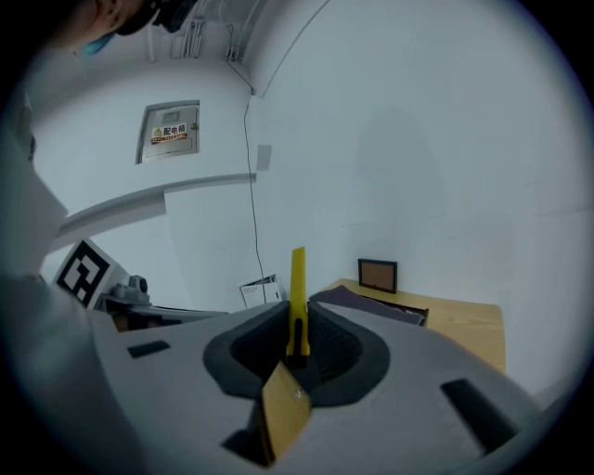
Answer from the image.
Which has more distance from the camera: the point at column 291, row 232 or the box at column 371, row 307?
The point at column 291, row 232
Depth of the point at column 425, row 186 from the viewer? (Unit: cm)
28.4 cm
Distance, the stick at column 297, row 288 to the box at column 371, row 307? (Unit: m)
0.259 m
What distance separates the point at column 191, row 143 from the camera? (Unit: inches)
30.0 in
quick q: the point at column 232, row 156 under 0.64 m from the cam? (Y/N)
N
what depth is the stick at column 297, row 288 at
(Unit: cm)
11.7 cm
